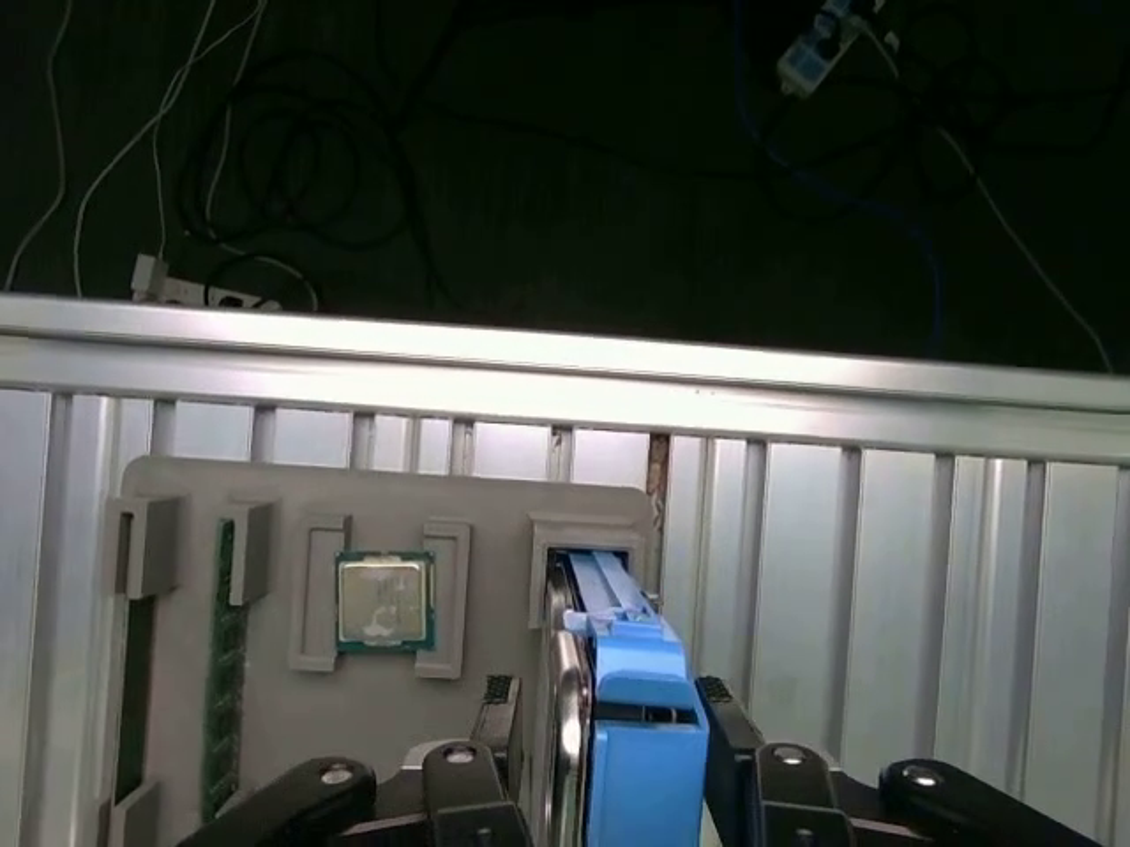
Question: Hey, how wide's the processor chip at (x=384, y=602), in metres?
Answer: About 0.037 m.

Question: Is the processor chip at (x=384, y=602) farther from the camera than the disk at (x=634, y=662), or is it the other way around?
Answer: The processor chip.

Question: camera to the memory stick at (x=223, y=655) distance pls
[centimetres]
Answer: About 25.2 cm.

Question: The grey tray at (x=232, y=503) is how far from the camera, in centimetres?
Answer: About 25.0 cm.

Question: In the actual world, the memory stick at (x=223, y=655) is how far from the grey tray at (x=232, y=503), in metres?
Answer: About 0.056 m.

